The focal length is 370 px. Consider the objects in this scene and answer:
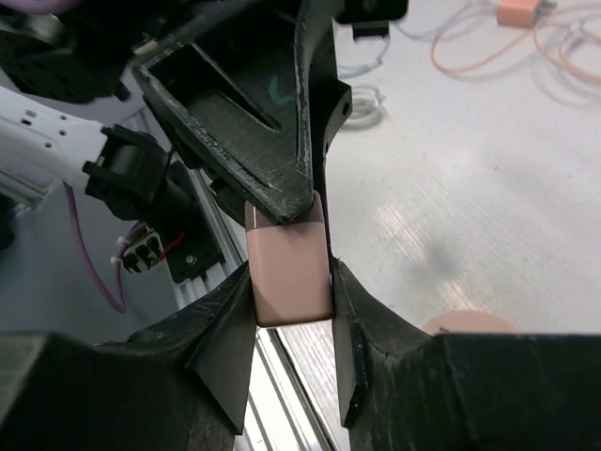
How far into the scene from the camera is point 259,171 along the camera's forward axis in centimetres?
13.0

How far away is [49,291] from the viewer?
55.0 centimetres

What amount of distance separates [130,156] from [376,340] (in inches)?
15.59

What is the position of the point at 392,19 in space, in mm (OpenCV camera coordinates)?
(49, -117, 209)

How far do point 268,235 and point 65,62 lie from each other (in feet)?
0.604

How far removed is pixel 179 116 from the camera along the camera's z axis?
136 mm

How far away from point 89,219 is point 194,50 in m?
0.545

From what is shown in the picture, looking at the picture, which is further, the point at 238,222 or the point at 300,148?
the point at 238,222

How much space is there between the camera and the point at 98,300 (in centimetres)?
50.4

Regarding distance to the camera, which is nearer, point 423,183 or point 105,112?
point 423,183

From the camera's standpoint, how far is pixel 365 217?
41.2 cm

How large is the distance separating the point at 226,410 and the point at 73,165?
36.4 cm

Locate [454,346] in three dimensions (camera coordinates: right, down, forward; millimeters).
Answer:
(13, 11, 33)

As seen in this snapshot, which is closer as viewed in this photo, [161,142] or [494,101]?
[494,101]

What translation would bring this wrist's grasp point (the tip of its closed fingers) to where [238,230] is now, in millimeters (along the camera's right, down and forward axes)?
(-84, -10, 323)

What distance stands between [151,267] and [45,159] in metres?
0.186

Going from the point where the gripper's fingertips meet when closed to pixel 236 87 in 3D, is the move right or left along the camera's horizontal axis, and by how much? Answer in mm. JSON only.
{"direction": "left", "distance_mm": 23}

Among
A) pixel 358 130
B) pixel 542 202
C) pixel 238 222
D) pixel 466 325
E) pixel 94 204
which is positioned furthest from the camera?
pixel 94 204

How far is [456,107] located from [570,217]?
0.581 feet

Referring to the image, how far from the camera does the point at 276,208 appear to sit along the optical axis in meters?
0.122

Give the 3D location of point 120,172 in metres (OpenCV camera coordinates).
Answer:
(-0.197, -0.054, 0.387)

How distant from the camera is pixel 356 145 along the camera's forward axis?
464 mm

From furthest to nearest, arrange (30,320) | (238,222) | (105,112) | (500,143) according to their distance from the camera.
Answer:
1. (105,112)
2. (30,320)
3. (500,143)
4. (238,222)

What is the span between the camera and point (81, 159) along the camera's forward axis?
37.1 centimetres

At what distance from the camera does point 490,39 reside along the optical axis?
45.9 cm

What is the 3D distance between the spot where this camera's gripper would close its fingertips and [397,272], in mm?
242

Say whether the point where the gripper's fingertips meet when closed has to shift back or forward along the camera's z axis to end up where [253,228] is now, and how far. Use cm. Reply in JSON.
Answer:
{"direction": "back", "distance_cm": 2.3}
